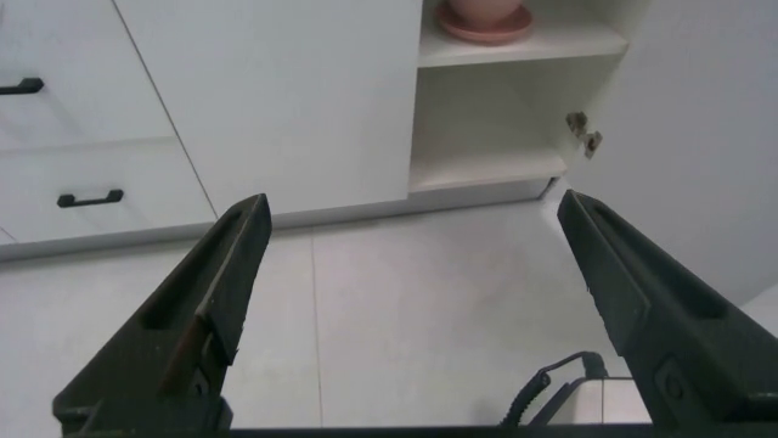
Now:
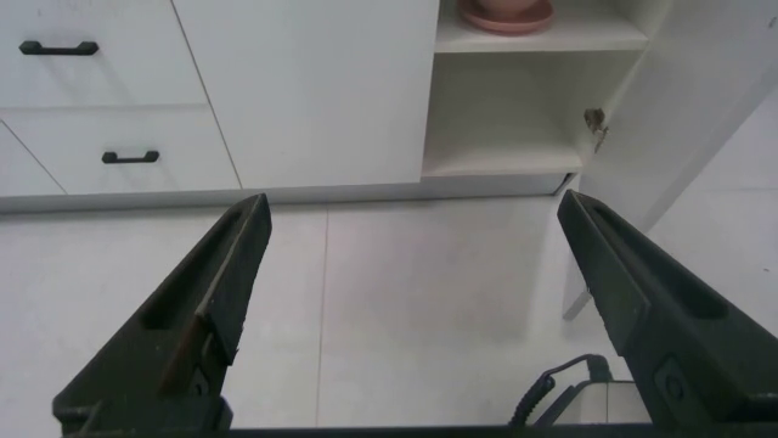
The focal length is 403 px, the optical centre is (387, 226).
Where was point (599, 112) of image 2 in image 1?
[581, 115]
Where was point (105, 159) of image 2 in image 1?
[61, 203]
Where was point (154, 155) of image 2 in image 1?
[118, 194]
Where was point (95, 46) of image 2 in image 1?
[40, 83]
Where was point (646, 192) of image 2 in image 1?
[636, 195]
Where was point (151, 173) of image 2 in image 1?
[115, 213]
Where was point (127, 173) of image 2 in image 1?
[87, 215]
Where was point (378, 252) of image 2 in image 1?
[369, 275]
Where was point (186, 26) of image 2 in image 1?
[146, 55]
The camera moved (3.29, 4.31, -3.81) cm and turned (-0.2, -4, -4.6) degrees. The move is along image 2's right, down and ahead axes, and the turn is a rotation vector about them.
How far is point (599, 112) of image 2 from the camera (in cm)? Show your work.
In image 1: (581, 115)
Lens distortion: small
Without the rotation = (581, 115) rotated by (0.2, 4, 4.6) degrees = (626, 127)
Disparity in x = 626 − 599 = 27 px
Pixels from centre = 626 − 387 = 239 px
Depth = (focal length × move right − pixels from centre × move ahead) ÷ disparity = (403 × 3.29 − 239 × (-3.81)) ÷ 27 = (1325.87 − (-910.59)) ÷ 27 = 2236.46 ÷ 27 = 82.8 cm
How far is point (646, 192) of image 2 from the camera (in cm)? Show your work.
In image 1: (636, 195)
Lens distortion: small
Without the rotation = (636, 195) rotated by (0.2, 4, 4.6) degrees = (679, 214)
Disparity in x = 679 − 646 = 33 px
Pixels from centre = 679 − 387 = 292 px
Depth = (focal length × move right − pixels from centre × move ahead) ÷ disparity = (403 × 3.29 − 292 × (-3.81)) ÷ 33 = (1325.87 − (-1112.52)) ÷ 33 = 2438.39 ÷ 33 = 73.9 cm
